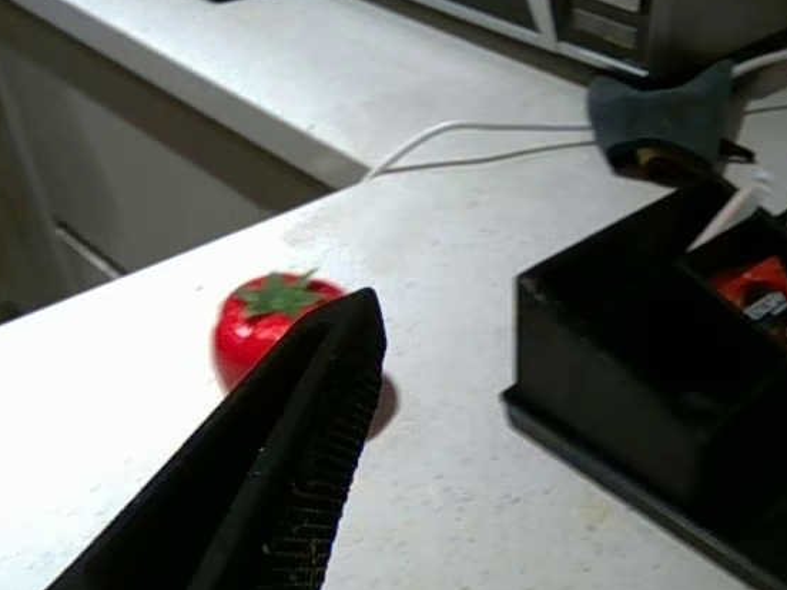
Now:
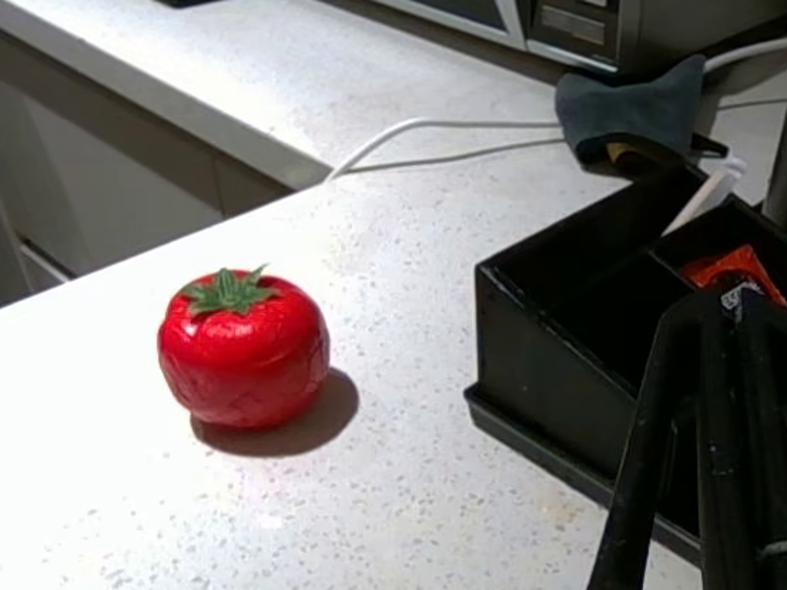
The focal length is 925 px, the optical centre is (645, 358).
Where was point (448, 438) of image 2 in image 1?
[484, 439]
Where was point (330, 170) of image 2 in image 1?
[367, 169]
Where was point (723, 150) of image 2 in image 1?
[750, 155]
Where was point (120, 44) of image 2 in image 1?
[162, 40]
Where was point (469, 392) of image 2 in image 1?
[505, 395]
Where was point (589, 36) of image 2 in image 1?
[620, 40]
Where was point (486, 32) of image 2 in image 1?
[519, 33]
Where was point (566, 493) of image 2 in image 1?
[596, 495]
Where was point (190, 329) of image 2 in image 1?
[242, 332]
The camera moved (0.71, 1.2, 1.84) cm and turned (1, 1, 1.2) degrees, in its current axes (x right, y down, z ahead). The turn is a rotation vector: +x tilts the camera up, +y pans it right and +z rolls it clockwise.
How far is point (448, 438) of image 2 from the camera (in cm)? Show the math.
Match in image 1: (484, 439)
Lens distortion: small
Without the rotation = (484, 439) rotated by (-1, -1, -1.2) degrees = (469, 459)
Shift in x = 469 − 448 = 21 px
Pixels from centre = 469 − 645 = -176 px
Depth = (focal length × move right − pixels from centre × move ahead) ÷ shift = (925 × 0.71 − (-176) × 1.84) ÷ 21 = (656.75 − (-323.84)) ÷ 21 = 980.59 ÷ 21 = 46.7 cm
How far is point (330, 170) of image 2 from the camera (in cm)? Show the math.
Match in image 1: (367, 169)
Lens distortion: small
Without the rotation = (367, 169) rotated by (-1, -1, -1.2) degrees = (347, 191)
Shift in y = 191 − 170 = 21 px
Pixels from centre = 191 − 358 = -167 px
Depth = (focal length × move down − pixels from centre × move ahead) ÷ shift = (925 × 1.2 − (-167) × 1.84) ÷ 21 = (1110 − (-307.28)) ÷ 21 = 1417.28 ÷ 21 = 67.5 cm
